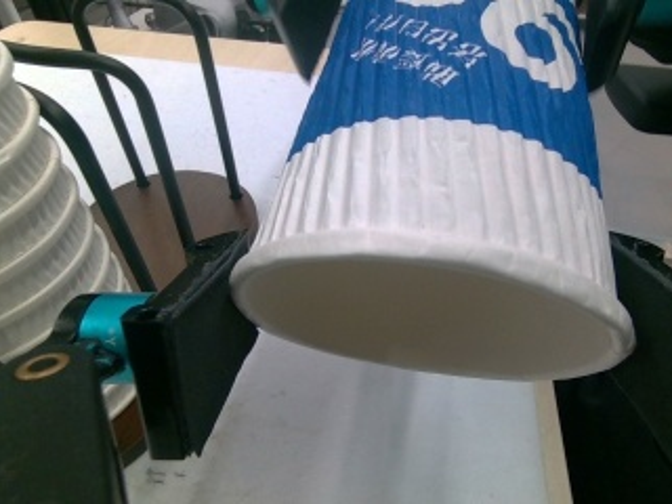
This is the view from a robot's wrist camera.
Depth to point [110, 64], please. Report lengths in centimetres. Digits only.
17.5
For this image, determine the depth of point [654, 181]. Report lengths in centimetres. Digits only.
146.5
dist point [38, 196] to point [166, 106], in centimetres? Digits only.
30.3
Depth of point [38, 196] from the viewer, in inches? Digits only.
5.6
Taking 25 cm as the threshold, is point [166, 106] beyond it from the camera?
yes
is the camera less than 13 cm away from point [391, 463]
no
